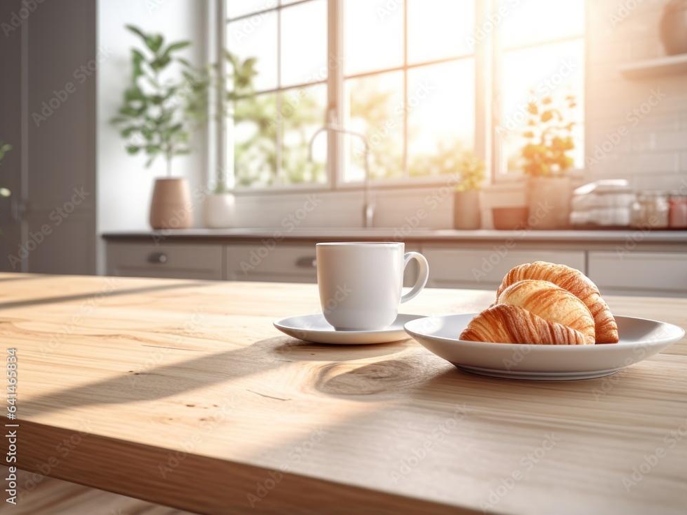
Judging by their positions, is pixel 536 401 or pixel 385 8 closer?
pixel 536 401

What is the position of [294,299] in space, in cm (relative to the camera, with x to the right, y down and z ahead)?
(-9, 7, 113)

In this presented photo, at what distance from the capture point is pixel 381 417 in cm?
40

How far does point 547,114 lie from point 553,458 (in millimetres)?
2466

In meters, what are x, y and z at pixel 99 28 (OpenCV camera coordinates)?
(-1.36, -1.28, 3.60)

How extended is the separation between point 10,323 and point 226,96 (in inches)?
129

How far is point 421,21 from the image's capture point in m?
3.34

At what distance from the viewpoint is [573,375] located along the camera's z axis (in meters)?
0.49

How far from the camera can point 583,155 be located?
286 centimetres

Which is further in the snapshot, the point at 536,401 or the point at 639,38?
the point at 639,38

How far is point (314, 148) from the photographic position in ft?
12.3

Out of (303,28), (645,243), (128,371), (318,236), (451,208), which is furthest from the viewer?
(303,28)

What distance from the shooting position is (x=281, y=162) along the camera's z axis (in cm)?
390

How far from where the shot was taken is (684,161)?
258cm

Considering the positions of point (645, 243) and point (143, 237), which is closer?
point (645, 243)

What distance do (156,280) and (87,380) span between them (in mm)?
1039

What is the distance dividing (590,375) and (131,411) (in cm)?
34

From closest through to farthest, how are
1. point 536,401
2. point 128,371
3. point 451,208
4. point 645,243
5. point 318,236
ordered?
point 536,401
point 128,371
point 645,243
point 318,236
point 451,208

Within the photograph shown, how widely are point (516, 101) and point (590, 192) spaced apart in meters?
0.86

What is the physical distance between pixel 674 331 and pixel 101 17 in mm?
3742

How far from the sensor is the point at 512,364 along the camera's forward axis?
1.56 feet

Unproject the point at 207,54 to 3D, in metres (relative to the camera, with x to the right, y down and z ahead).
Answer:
(-0.86, -1.29, 4.11)

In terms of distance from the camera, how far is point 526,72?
3.06m
